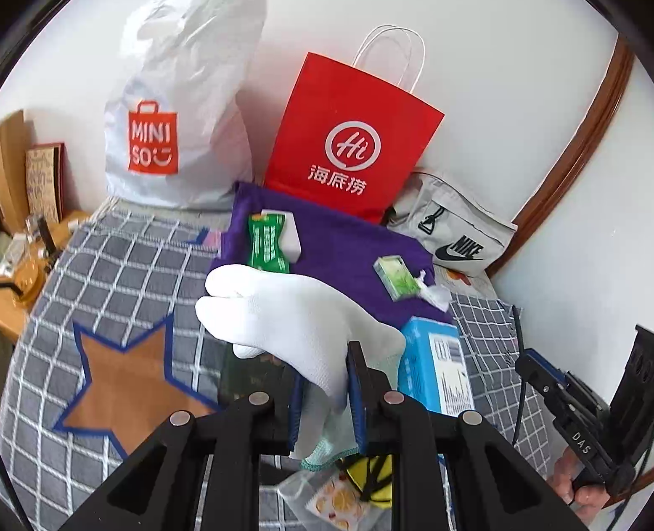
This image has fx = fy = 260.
(1) The point at [171, 165] — depth in cm?
Solution: 26.9 centimeters.
(2) between the point at [176, 421] and the point at [125, 415] which is further from camera
Solution: The point at [125, 415].
(3) Need depth of the point at [309, 337] from the camera. Measure in cm.
Solution: 10.0 centimeters.
(4) Which of the point at [154, 238] and the point at [177, 133] is the camera farther from?
Solution: The point at [154, 238].
(5) How far from the camera would you say the point at [356, 315] is in cm?
Solution: 12.8 centimeters.
(6) How distant is the point at [125, 415] from the point at [309, 337] in cm?
Solution: 21.7 centimeters.
